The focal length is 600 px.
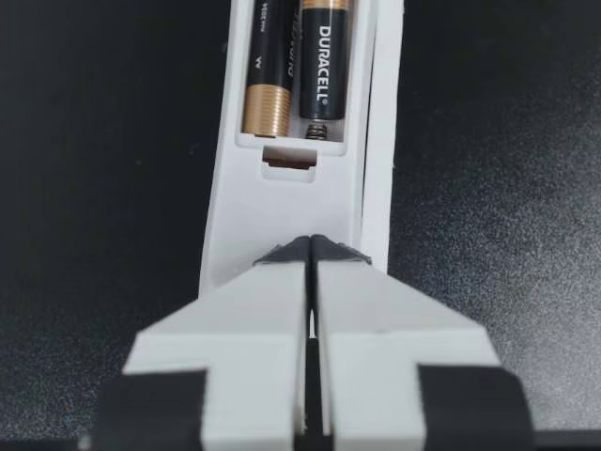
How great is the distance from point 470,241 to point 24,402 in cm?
15.6

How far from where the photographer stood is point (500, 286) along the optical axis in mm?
201

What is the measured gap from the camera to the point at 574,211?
20.3 centimetres

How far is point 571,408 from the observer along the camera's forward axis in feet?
0.65

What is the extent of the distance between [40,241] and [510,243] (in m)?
0.16

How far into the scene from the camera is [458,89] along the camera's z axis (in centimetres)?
20.6

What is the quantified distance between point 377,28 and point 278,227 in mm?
81

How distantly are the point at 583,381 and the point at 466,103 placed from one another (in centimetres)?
10.1

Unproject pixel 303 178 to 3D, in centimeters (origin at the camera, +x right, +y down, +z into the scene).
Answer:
(-0.4, -1.3, 17.6)

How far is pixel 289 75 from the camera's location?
0.18 meters

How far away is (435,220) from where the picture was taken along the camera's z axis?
0.663 ft

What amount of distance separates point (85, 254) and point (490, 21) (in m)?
0.16

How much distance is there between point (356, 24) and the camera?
0.18 m

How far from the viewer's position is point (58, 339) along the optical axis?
0.20 metres

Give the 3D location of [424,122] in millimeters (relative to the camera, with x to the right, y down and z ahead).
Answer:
(36, -34, 205)

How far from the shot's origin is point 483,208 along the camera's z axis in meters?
0.20

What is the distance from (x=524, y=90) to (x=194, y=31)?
4.55 inches

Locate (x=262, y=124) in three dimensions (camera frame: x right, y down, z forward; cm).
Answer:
(-1.7, -2.9, 17.6)
